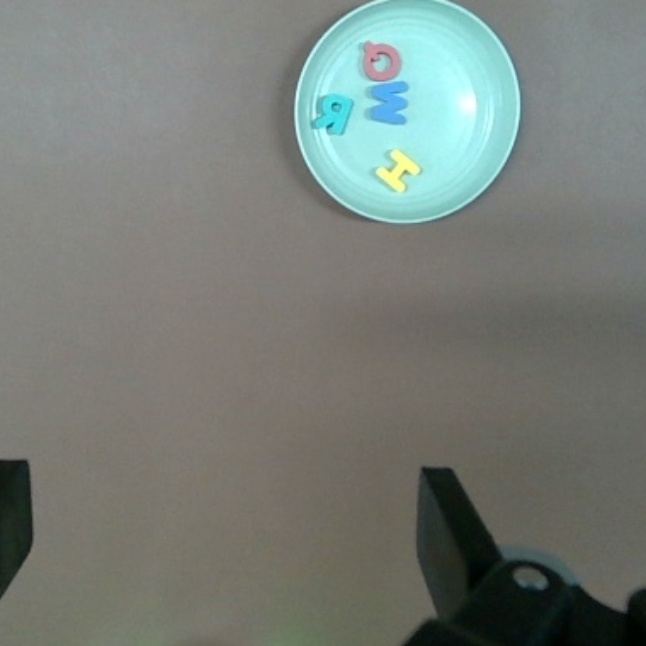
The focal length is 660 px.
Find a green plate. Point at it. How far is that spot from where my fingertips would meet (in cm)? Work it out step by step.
Where the fingertips would meet: pixel (225, 499), depth ≈ 16.4 cm
Green plate: pixel (466, 90), depth ≈ 59.9 cm
Forward = object depth - fingertip depth = 59.9 - 16.4 = 43.5 cm
Right of the fingertips ≈ 19.2 cm
Down from the fingertips ≈ -20.7 cm
Total distance = sqrt(forward^2 + right^2 + down^2) = sqrt(43.5^2 + 19.2^2 + (-20.7)^2) = 51.9 cm
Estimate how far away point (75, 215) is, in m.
0.634
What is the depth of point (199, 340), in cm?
65.1
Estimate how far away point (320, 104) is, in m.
0.598
